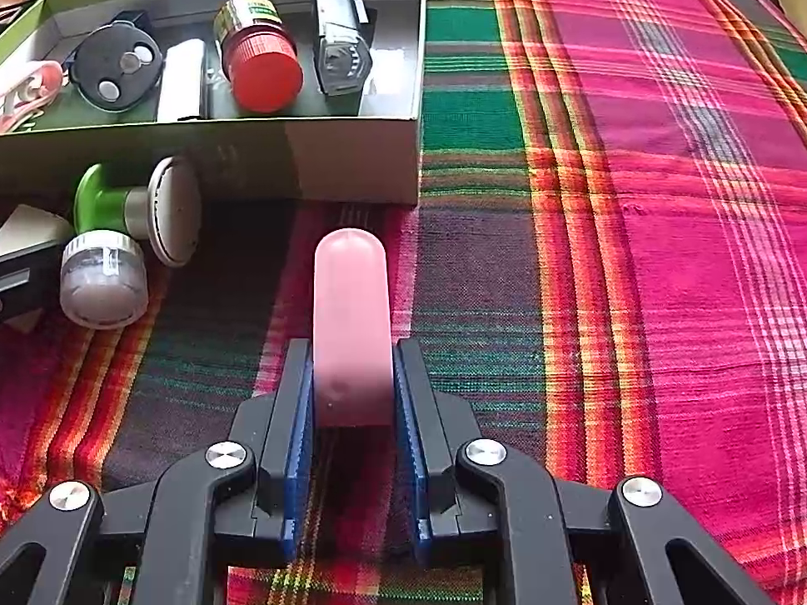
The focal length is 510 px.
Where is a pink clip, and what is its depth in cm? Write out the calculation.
Location: (352, 320)
Edge pixels: (313, 328), (390, 326)
Size in the image = sqrt((390 - 313)**2 + (328 - 326)**2) = 77 px
Real size ~ 1.7 cm
Depth = focal length * real size / size in the image = 510 * 1.7 / 77 = 11.3 cm
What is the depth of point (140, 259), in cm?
14.4
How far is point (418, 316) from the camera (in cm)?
13.8
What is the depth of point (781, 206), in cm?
14.1
